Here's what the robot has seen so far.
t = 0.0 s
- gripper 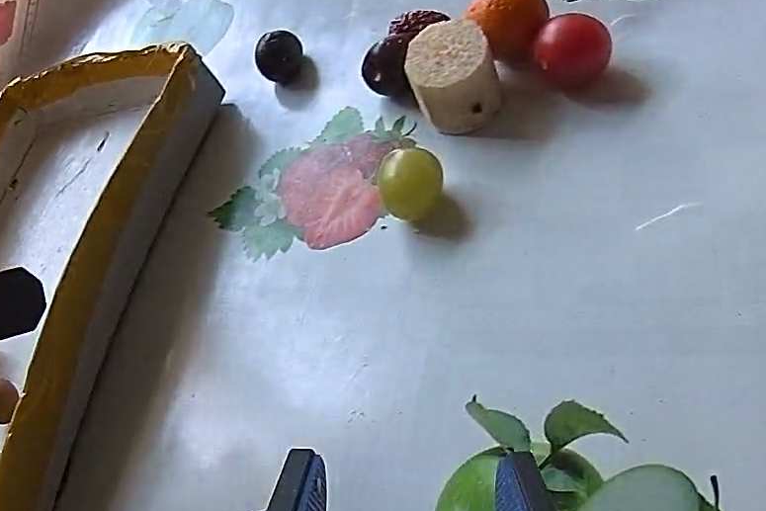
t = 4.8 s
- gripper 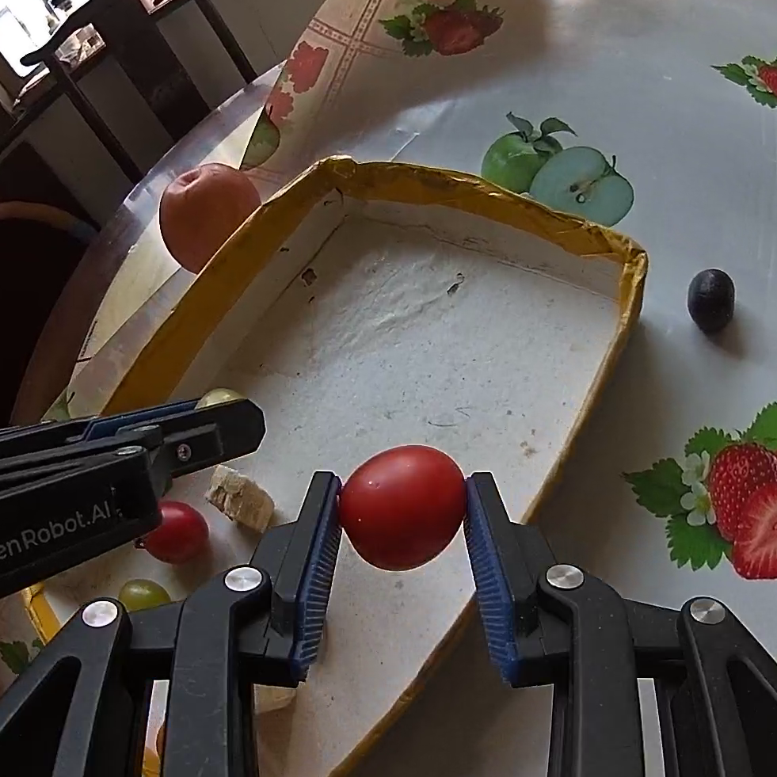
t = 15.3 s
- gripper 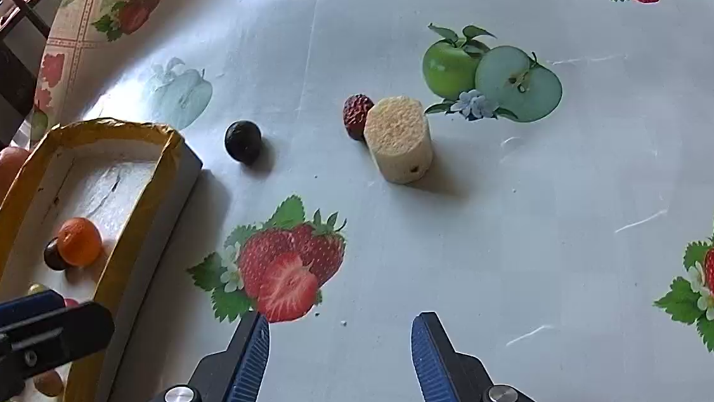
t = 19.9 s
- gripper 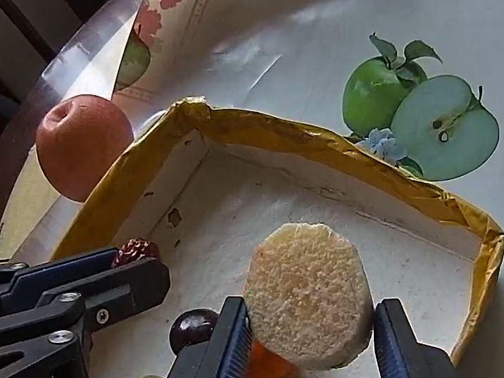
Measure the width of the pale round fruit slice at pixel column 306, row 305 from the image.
Looks like 33 mm.
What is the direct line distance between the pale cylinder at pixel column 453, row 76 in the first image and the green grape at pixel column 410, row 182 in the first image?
Somewhere around 45 mm.
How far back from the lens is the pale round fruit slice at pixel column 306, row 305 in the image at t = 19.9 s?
Somewhere near 111 mm.
